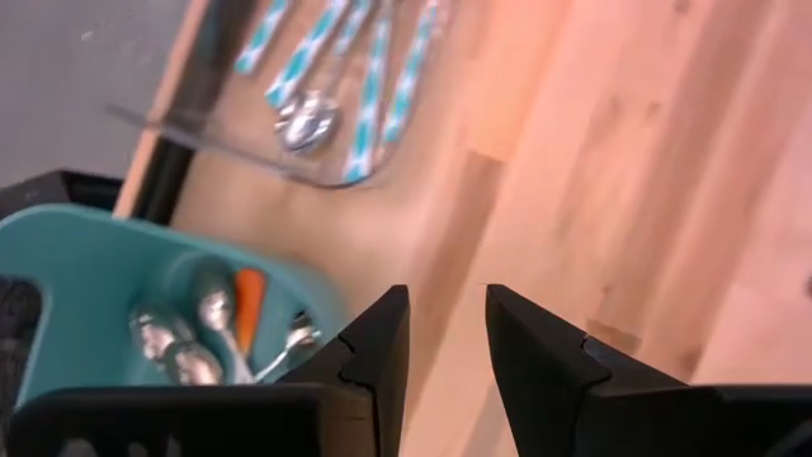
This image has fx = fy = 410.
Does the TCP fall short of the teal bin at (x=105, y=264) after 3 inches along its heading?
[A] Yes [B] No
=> A
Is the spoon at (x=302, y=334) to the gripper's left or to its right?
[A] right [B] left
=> B
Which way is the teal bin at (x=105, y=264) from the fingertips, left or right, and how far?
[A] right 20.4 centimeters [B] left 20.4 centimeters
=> B
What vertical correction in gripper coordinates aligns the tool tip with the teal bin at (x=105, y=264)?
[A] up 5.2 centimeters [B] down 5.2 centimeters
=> B
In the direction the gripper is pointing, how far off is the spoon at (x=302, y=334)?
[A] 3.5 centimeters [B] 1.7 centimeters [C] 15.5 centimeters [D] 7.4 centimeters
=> C
